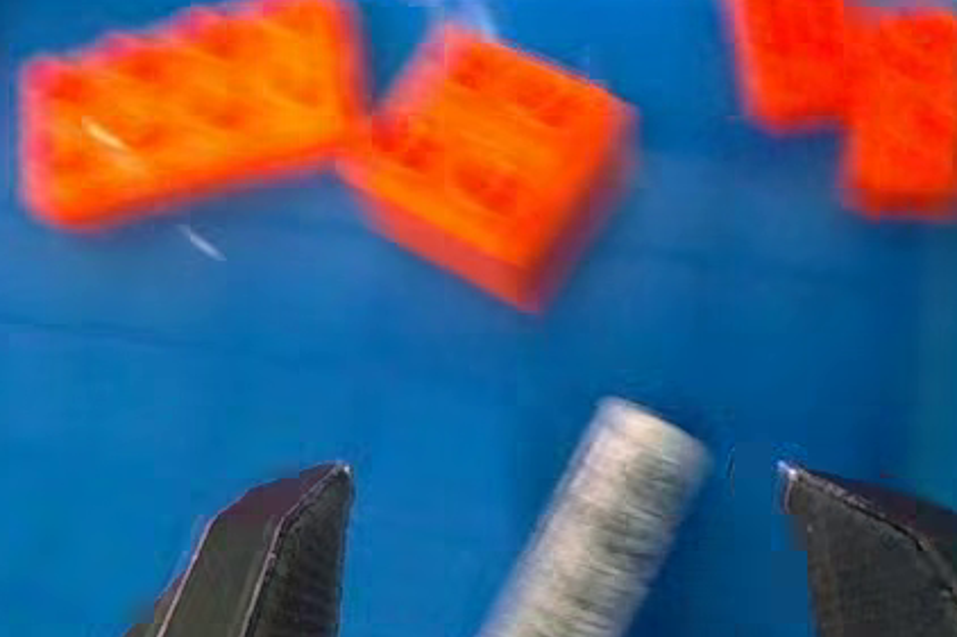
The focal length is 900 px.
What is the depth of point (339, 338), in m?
0.171
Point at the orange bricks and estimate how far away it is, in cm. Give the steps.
Pixel: (493, 159)
Edges: (429, 258), (544, 62)
Apparent span = √((544 − 429)² + (258 − 62)²) = 227 px
Actual span ≈ 3.9 cm
Distance = focal length × actual span ÷ apparent span = 900 × 3.9 ÷ 227 = 15.5 cm
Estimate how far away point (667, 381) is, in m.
0.155
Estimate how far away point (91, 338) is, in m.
0.183
